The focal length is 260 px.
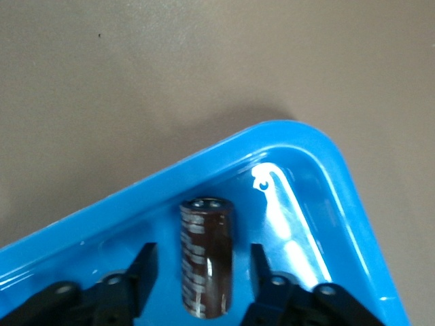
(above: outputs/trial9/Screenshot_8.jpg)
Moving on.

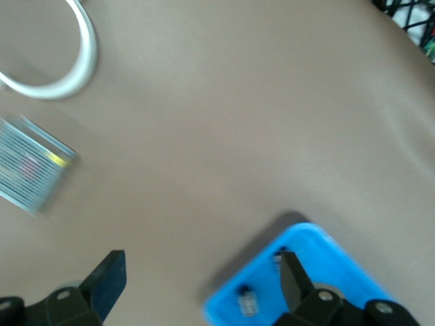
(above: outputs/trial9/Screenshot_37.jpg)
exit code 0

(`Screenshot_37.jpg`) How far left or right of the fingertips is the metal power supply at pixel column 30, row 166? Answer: left by 0.285 m
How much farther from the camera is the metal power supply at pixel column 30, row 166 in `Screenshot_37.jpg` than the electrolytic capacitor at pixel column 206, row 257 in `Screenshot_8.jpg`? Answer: 0.279 m
